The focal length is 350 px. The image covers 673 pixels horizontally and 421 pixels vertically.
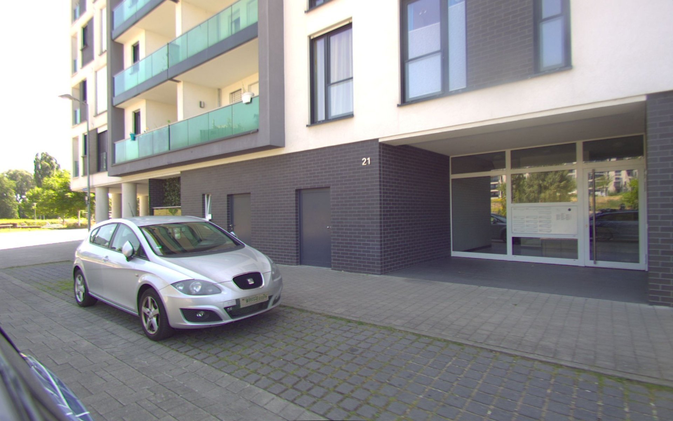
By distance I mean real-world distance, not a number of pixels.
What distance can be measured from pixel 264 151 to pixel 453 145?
5.15 metres

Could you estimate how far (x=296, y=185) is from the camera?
30.5 feet

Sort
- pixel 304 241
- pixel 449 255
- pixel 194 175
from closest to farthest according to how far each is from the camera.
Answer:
pixel 304 241 → pixel 449 255 → pixel 194 175

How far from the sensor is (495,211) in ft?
45.1

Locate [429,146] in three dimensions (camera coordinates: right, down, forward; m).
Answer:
(2.59, -1.60, 9.22)

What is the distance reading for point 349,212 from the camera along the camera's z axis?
8.22 meters

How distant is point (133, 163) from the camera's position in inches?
550

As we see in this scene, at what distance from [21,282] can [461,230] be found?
11.8 meters

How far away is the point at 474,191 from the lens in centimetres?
1224

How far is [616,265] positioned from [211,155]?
1091 cm

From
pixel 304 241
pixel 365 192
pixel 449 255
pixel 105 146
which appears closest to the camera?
pixel 365 192

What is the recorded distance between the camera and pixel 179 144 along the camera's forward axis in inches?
476

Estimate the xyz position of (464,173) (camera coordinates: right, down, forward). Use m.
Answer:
(3.90, -1.03, 10.25)

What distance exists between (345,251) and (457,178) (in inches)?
196

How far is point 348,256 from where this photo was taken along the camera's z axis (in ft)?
27.1

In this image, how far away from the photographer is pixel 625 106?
549 centimetres

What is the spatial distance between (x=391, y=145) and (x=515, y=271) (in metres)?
4.78

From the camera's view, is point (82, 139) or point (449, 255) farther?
point (82, 139)

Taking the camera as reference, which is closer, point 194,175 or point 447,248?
point 447,248

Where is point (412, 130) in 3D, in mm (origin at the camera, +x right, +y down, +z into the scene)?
(1666, -1585, 7213)

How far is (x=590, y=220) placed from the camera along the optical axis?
8246mm

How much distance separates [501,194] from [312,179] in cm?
946

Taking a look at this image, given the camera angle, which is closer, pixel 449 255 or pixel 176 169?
pixel 449 255
